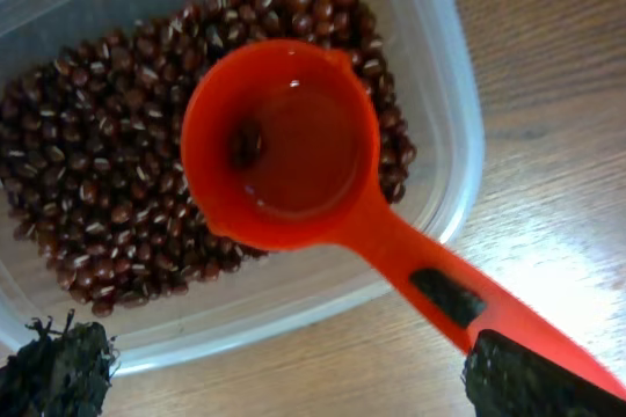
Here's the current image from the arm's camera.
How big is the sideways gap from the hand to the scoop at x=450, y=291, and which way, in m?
For the scoop at x=450, y=291: 0.040 m to the right.
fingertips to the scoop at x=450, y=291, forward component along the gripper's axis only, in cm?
Around 0.7 cm to go.
